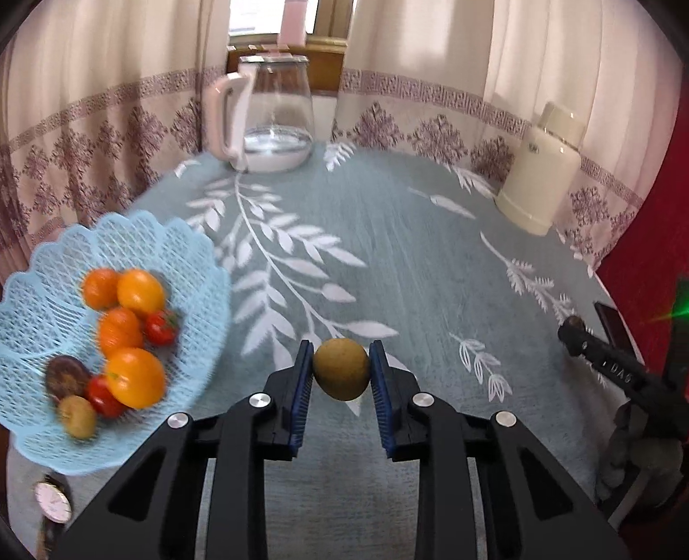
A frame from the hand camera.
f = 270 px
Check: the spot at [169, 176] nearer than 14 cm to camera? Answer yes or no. no
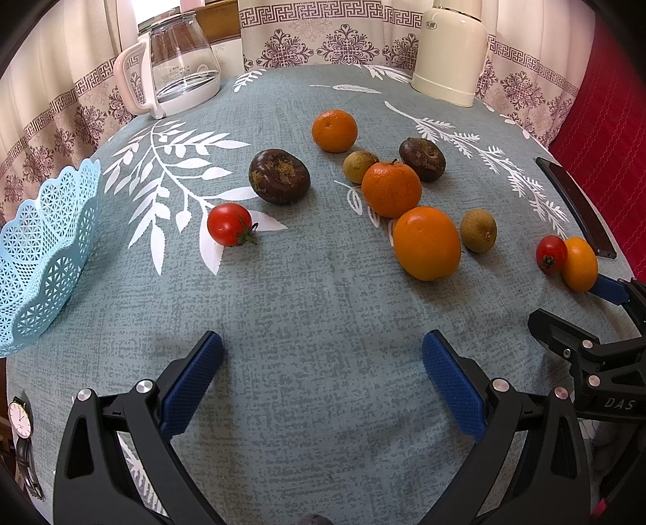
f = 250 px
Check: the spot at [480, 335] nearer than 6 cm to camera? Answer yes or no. no
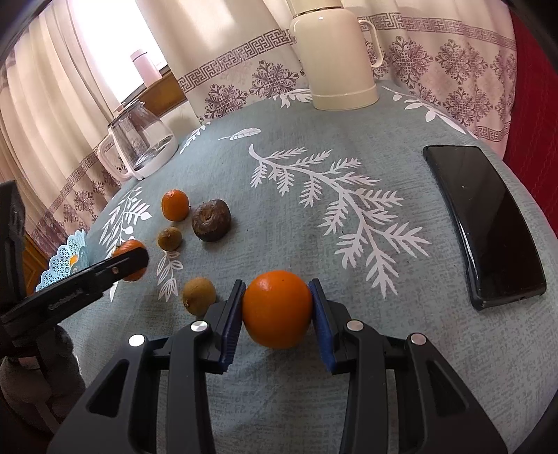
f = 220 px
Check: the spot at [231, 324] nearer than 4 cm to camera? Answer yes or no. no
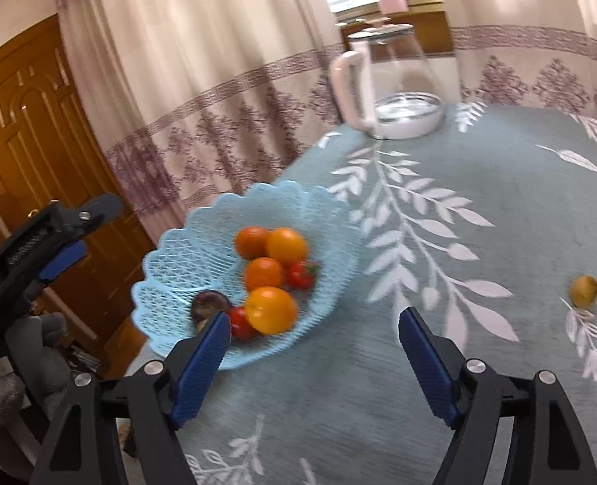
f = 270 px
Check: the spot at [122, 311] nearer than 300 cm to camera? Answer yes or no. yes
